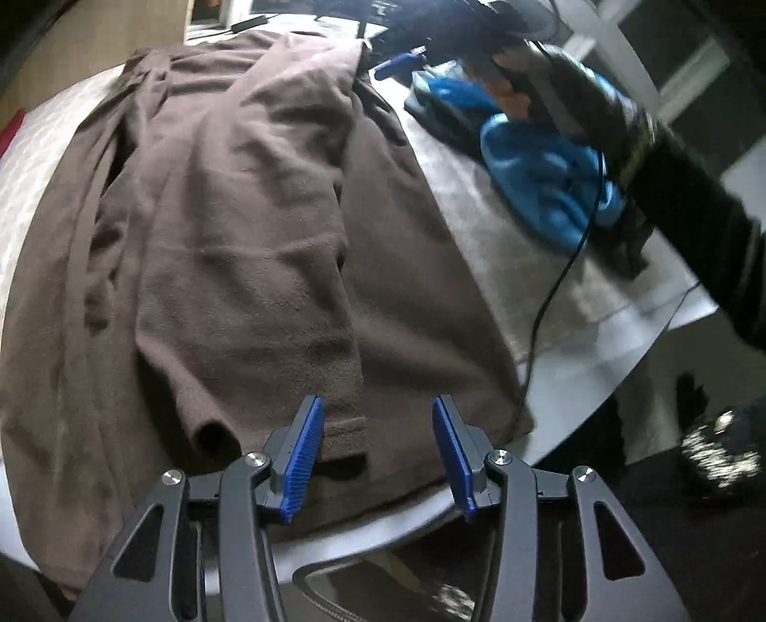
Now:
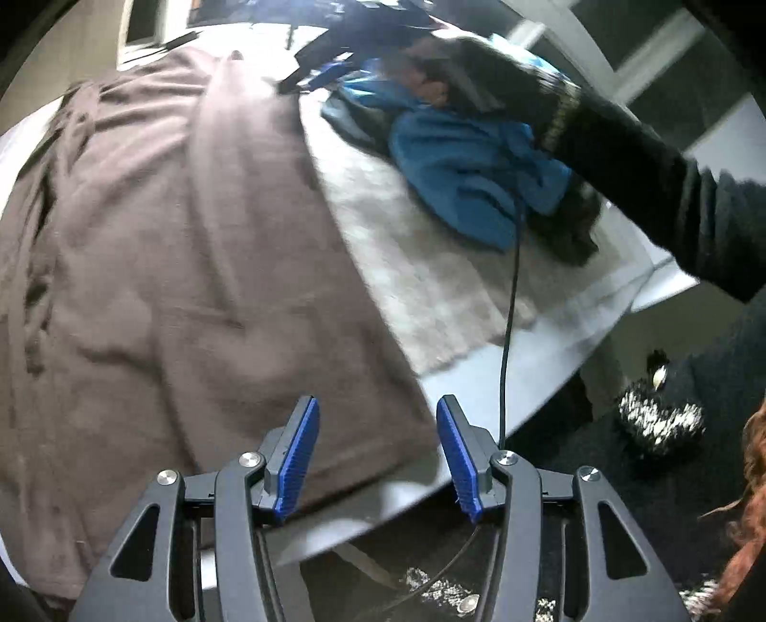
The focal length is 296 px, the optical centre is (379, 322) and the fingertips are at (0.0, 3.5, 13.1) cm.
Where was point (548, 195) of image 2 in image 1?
[611, 210]
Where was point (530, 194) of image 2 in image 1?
[594, 207]
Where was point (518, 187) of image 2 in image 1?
[583, 199]
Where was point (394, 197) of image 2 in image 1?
[482, 195]
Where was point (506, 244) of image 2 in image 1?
[575, 251]
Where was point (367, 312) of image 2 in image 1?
[471, 300]
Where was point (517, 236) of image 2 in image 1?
[583, 245]
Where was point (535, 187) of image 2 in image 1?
[598, 201]
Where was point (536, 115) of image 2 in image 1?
[614, 145]
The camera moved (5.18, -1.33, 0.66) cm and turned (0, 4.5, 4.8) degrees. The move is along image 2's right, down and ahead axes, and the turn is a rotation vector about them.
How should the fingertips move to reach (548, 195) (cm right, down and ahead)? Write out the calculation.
Same point in image 1: (611, 210)
Lens distortion: too large to triangulate
Depth ≈ 24.6 cm
Right of the camera ≈ 17.3 cm
Down from the camera ≈ -13.0 cm
From the fingertips = (right, down, depth) - fingertips = (17.3, -13.0, 24.6) - (0.0, 3.5, 13.1) = (17.3, -16.5, 11.5) cm
Is that point where the fingertips would close? no
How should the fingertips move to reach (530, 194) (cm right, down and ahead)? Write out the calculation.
Same point in image 1: (594, 207)
Lens distortion: too large to triangulate
Depth ≈ 25.1 cm
Right of the camera ≈ 15.3 cm
Down from the camera ≈ -13.1 cm
From the fingertips = (right, down, depth) - fingertips = (15.3, -13.1, 25.1) - (0.0, 3.5, 13.1) = (15.3, -16.6, 12.0) cm
Is that point where the fingertips would close? no
